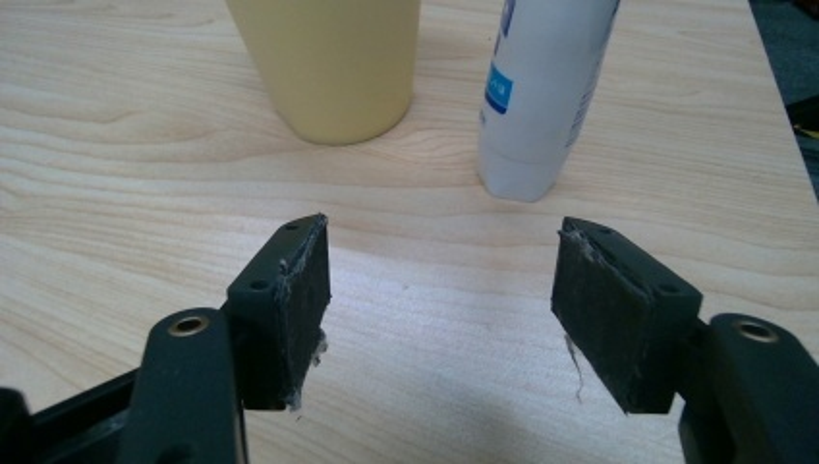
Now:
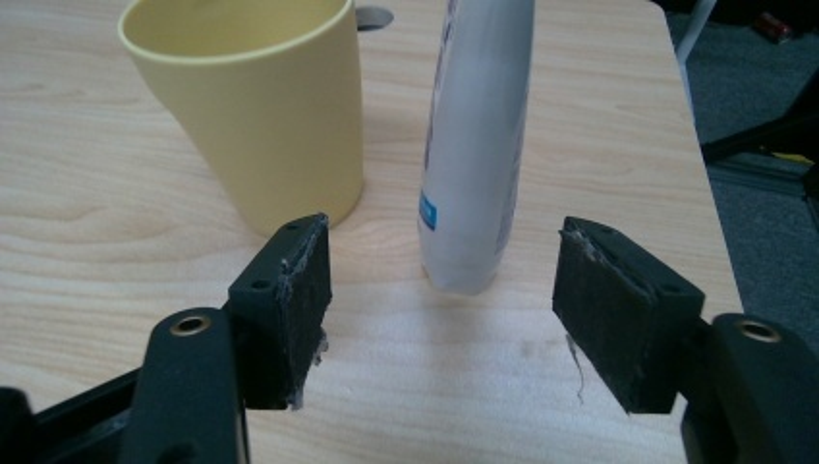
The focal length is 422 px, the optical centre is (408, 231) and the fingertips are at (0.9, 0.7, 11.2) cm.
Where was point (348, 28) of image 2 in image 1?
out of view
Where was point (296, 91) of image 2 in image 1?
out of view
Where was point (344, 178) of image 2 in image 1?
[393, 95]
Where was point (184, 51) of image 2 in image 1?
out of view
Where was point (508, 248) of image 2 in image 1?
[569, 160]
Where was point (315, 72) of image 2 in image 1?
out of view
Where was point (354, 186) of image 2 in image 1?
[403, 100]
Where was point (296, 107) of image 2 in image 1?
out of view
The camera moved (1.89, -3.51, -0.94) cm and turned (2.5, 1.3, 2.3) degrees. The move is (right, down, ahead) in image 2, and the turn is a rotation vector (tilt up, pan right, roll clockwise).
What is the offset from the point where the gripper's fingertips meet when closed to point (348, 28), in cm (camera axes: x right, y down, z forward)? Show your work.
Match in image 1: out of view, so can't triangulate
Estimated depth ≈ 15.2 cm
Right of the camera = (x − centre x) × depth / focal length = (348 − 408) × 15.2 / 422 = -2.2 cm
Down from the camera = (y − centre y) × depth / focal length = (28 − 231) × 15.2 / 422 = -7.3 cm
From the fingertips = (right, down, depth) − fingertips = (-2.2, -7.3, 15.2) − (0.9, 0.7, 11.2) = (-3.1, -8.0, 4.0) cm
Between the fingers? no
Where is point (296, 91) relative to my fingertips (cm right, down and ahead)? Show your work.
Match in image 1: out of view, so can't triangulate
Estimated depth ≈ 14.5 cm
Right of the camera = (x − centre x) × depth / focal length = (296 − 408) × 14.5 / 422 = -3.8 cm
Down from the camera = (y − centre y) × depth / focal length = (91 − 231) × 14.5 / 422 = -4.8 cm
From the fingertips = (right, down, depth) − fingertips = (-3.8, -4.8, 14.5) − (0.9, 0.7, 11.2) = (-4.7, -5.5, 3.3) cm
Between the fingers? no
